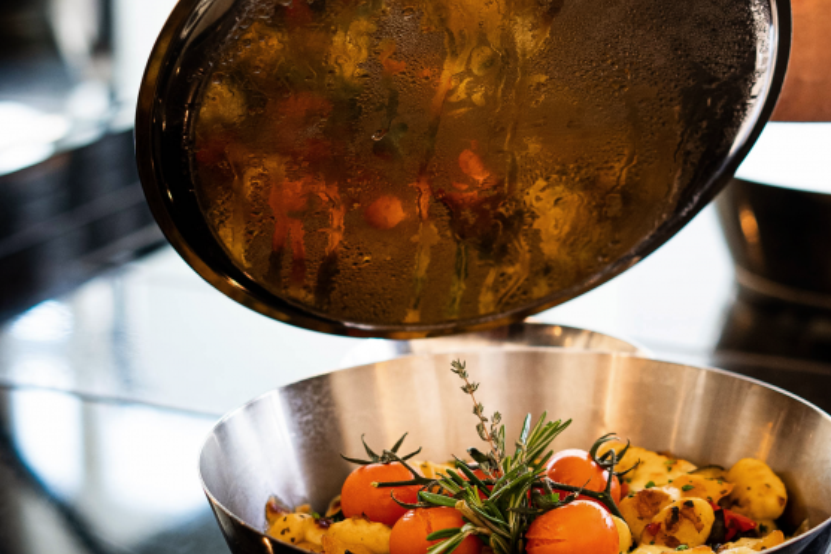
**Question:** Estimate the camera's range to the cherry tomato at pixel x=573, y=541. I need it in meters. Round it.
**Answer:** 0.51 m

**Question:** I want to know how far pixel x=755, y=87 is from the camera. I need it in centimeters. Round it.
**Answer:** 56 cm

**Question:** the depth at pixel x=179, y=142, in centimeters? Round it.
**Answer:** 50 cm

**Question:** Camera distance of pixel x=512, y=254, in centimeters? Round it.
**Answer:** 59 cm

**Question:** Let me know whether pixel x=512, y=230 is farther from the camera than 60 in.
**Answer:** no

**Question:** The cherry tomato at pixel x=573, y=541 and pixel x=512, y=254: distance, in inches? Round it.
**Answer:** 5 in

